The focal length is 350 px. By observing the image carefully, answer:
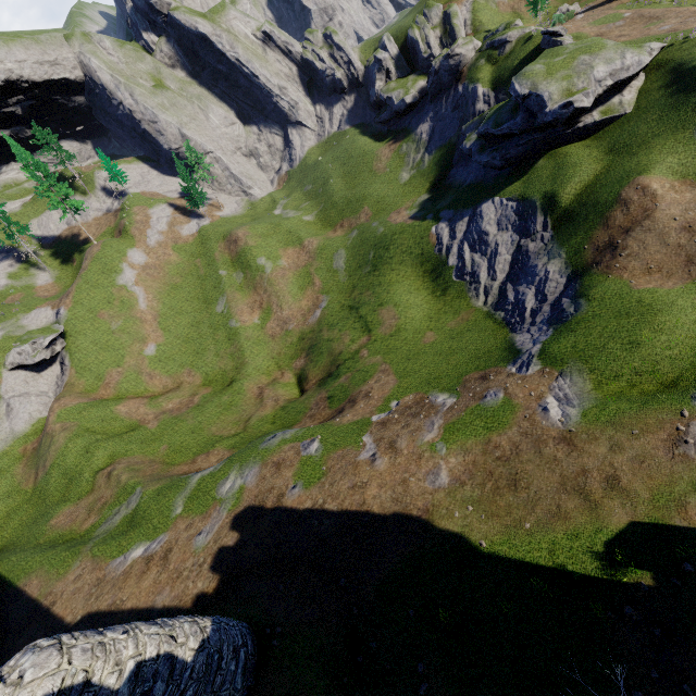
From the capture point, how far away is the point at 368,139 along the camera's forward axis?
6331cm

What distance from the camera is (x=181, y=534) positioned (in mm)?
24031

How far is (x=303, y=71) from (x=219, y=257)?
43.5 meters

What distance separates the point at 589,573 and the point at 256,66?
84783mm

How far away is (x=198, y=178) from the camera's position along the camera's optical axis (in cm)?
6231

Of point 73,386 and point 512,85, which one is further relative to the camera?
point 73,386

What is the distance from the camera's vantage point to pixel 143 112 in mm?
63844

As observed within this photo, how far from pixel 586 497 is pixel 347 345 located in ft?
90.3

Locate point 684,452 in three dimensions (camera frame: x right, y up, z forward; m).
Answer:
(15.07, -4.70, 15.58)

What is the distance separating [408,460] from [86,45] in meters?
91.9

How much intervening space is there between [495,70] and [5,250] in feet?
267

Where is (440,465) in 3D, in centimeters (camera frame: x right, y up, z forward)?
(554, -703, 2073)

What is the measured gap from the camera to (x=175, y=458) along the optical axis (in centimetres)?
3466

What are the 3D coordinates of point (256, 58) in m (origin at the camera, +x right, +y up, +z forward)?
(-17.35, 54.71, 65.69)

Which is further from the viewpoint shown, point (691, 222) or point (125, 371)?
point (125, 371)

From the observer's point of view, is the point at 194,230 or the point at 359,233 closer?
the point at 359,233

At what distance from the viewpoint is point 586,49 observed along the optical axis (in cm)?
3186

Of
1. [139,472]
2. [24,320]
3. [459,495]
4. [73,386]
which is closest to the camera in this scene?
[459,495]

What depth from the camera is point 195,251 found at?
193 ft

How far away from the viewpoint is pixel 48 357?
4503cm

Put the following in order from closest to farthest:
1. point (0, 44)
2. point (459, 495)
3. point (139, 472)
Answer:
point (459, 495)
point (139, 472)
point (0, 44)

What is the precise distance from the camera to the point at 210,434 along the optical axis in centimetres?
3697

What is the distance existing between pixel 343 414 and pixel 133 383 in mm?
31849
